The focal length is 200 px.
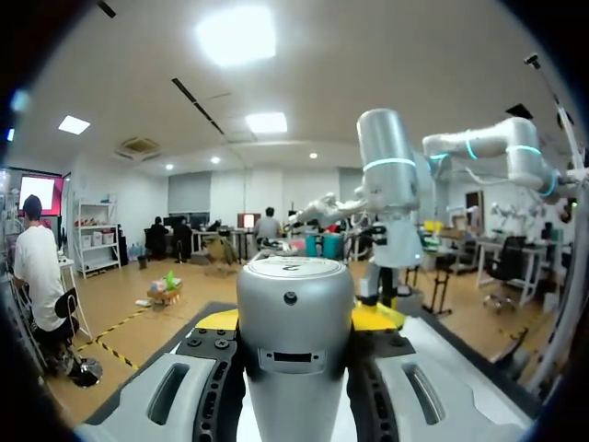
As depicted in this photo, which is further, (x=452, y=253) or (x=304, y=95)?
(x=304, y=95)

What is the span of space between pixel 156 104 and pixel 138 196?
10.325 feet

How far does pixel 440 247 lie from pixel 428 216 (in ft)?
9.040

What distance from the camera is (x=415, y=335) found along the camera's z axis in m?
0.350

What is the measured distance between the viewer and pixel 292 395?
61mm

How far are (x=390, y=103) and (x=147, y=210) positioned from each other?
5879mm

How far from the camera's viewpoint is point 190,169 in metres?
4.584

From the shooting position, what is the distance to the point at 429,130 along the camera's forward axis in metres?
2.542

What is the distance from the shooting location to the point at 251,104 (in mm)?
2251

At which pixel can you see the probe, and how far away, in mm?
(294, 342), 65 mm

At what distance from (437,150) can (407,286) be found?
1.700m

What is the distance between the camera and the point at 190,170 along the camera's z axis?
4608 millimetres

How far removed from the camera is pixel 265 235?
12.777ft

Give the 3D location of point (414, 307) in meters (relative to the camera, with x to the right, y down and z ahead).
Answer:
(0.363, 0.249, 0.501)

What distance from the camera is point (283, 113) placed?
2.590 meters

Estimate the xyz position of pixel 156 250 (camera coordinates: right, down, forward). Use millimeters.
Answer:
(-3831, 595, 4216)

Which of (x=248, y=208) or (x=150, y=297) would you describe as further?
(x=248, y=208)

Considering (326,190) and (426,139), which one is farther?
(326,190)
